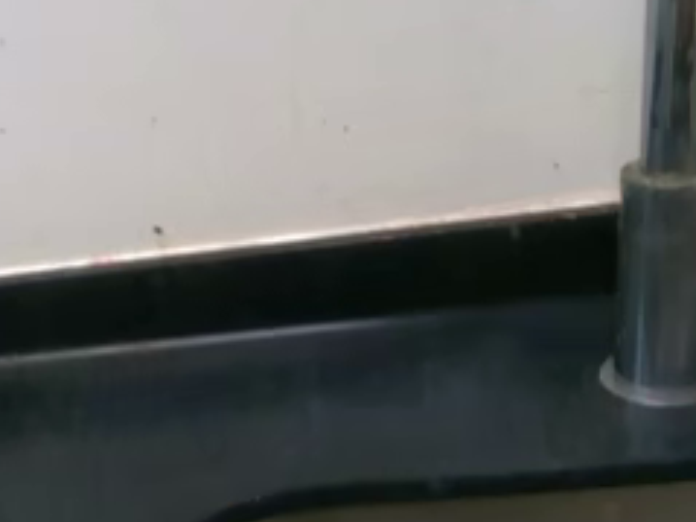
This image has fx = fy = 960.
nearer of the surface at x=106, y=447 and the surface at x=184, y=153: the surface at x=106, y=447
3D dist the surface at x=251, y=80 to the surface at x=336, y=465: 8 inches
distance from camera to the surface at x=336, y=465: 16 inches
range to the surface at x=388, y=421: 17 inches
